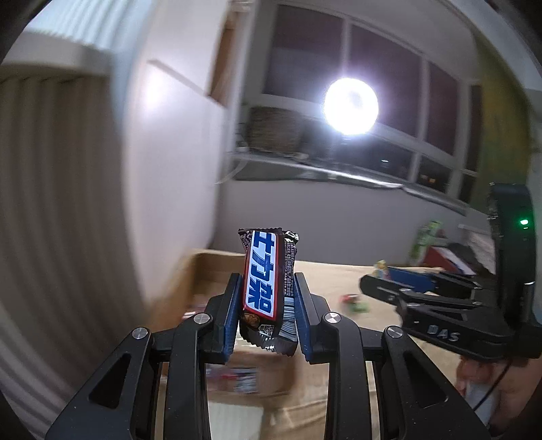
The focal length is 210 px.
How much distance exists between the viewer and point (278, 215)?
89.5cm

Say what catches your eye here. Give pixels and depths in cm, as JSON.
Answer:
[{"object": "cardboard box", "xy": [210, 271], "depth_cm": 37.8}, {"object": "green carton", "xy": [425, 240], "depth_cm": 90.6}, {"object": "chocolate bar", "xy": [263, 271], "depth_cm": 9.8}]

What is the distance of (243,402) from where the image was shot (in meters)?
0.149

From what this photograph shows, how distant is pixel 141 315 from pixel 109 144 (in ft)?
0.834

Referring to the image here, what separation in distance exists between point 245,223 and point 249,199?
0.106m

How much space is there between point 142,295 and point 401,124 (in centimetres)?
206.8

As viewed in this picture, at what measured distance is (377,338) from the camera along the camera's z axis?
2.45 inches

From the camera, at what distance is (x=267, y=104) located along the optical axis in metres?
1.335

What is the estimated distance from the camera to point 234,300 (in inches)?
3.44

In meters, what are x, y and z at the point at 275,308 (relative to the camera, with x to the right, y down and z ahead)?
(0.004, 0.037, 0.088)

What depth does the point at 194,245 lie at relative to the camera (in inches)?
22.68

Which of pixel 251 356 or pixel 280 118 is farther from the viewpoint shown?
pixel 280 118

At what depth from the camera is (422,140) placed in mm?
1445

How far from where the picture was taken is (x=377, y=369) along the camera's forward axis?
5.5 centimetres

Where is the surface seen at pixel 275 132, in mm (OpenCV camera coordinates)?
(62, -657, 1381)

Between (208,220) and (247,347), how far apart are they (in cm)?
58.1

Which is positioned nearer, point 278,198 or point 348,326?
point 348,326

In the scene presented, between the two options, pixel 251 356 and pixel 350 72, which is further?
pixel 350 72
